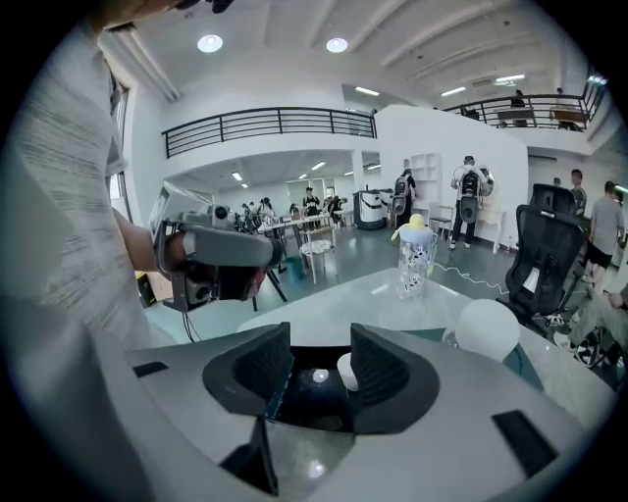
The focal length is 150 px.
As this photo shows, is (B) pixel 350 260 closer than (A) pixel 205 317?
No

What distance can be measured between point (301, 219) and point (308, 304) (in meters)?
1.79

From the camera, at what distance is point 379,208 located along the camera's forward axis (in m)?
3.84

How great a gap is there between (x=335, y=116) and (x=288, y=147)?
1754 millimetres

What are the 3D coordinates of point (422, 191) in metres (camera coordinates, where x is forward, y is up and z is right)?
(3.146, 1.551, 2.681)

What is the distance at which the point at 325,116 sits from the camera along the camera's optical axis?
328.0 centimetres

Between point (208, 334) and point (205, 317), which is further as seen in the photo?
point (205, 317)

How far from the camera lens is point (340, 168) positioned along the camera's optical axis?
15.884 feet

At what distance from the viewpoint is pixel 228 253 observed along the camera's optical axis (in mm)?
114

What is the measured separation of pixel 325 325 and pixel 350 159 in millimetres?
5383

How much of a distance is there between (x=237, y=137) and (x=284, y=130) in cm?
116.9

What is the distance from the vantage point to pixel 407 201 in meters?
3.28

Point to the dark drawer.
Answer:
[314,396]

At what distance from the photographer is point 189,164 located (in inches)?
102.51

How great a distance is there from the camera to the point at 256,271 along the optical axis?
0.514 ft

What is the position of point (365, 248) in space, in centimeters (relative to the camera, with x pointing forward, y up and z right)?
(277.2, 7.6, 93.6)

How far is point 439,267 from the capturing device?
1797 mm

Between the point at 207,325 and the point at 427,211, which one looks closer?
the point at 207,325
